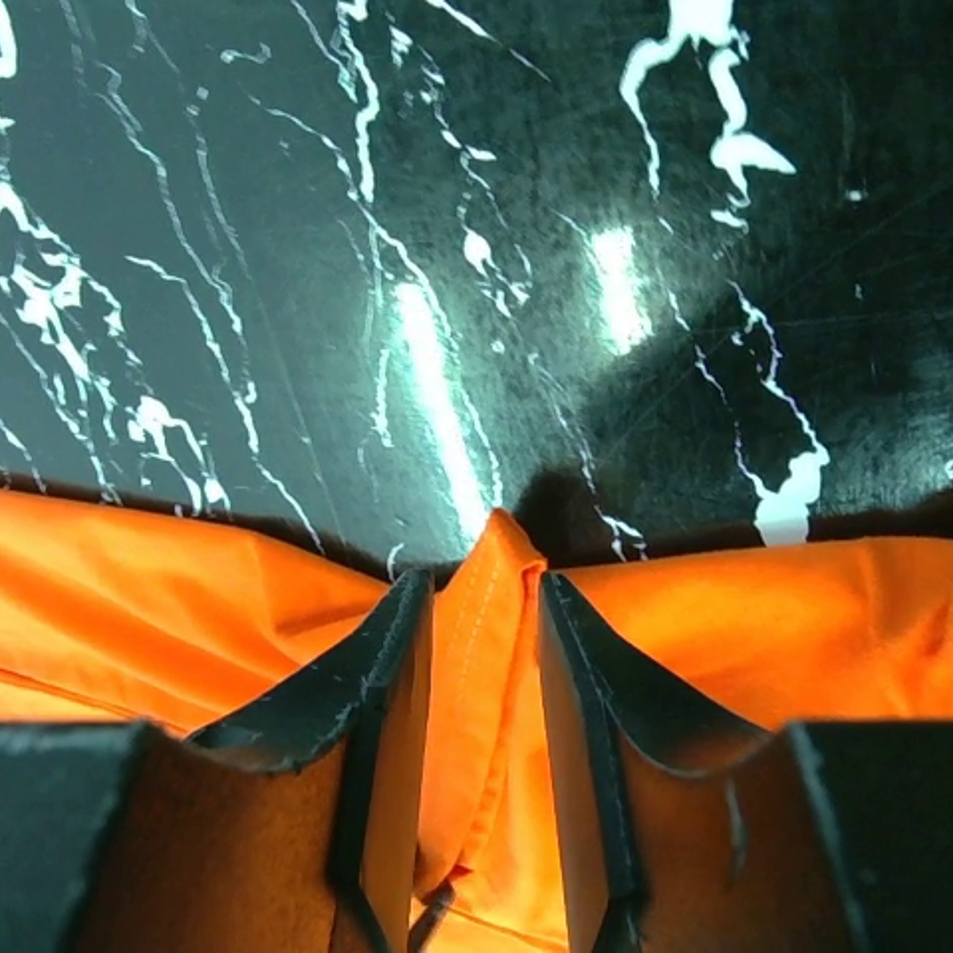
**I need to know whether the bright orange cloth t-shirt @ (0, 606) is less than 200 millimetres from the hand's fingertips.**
No

